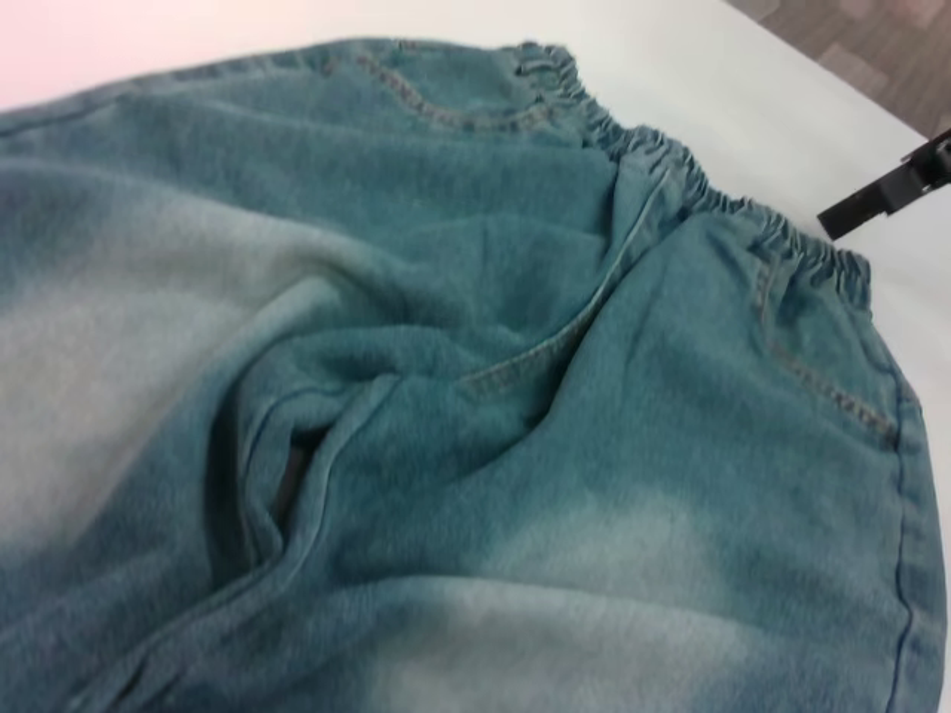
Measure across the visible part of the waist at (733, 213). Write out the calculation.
True span ≈ 21.7 cm
Edges: (516, 62), (866, 307)
Apparent span = √((866 - 516)² + (307 - 62)²) = 427 px
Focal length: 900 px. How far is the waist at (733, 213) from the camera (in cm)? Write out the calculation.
Distance = focal length · true span / apparent span = 900 · 21.7 / 427 = 45.7 cm
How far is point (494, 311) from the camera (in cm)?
34.8
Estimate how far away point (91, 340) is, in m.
0.283
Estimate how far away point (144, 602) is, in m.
0.216
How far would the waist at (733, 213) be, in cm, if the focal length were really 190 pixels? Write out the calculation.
Distance = focal length · true span / apparent span = 190 · 21.7 / 427 = 9.7 cm
